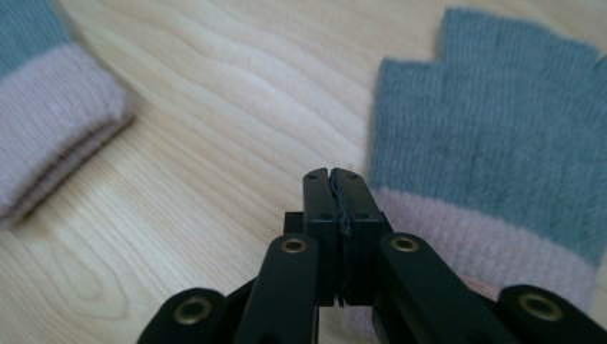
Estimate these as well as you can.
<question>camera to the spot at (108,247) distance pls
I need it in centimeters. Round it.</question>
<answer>Estimated at 13 centimeters.</answer>
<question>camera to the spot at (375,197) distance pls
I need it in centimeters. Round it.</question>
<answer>About 13 centimeters.</answer>
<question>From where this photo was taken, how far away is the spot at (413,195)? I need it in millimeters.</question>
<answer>About 129 millimeters.</answer>
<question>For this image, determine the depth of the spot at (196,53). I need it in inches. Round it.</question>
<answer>Maybe 6 inches.</answer>
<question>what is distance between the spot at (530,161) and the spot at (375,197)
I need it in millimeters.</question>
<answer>66 millimeters</answer>
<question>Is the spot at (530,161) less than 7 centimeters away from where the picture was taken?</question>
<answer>no</answer>
